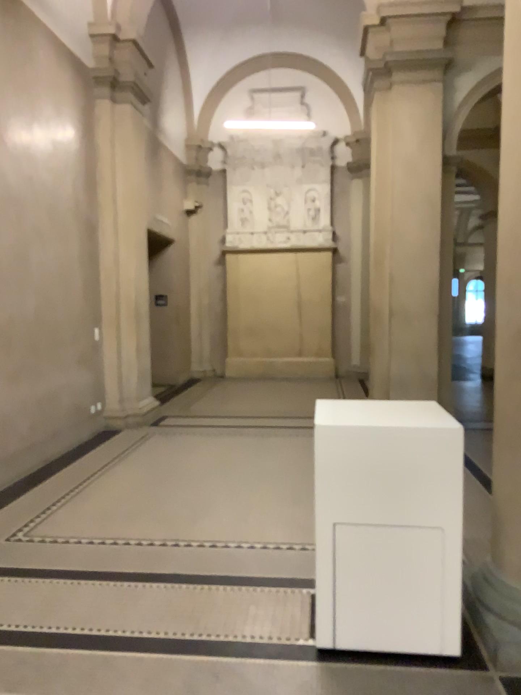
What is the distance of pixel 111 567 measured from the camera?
3.24m

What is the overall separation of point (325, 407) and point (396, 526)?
59 centimetres

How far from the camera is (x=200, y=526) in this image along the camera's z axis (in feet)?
12.5

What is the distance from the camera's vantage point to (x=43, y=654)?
244 centimetres

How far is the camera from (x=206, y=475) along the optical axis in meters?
4.91

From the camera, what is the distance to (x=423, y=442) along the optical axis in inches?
92.1

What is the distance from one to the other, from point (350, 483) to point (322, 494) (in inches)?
4.8

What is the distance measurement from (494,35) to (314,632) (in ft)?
9.30

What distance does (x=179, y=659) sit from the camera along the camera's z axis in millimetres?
2438

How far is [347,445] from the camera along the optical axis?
237cm

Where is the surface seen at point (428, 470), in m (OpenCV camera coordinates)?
(0.68, 0.51, 2.35)

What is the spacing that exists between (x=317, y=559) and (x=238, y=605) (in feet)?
2.15

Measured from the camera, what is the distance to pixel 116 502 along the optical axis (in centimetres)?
428

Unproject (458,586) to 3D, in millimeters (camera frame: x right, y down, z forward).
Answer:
(819, 1001, 2383)

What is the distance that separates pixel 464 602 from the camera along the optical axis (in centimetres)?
259

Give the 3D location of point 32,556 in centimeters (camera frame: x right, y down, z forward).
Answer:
(-136, 125, 340)
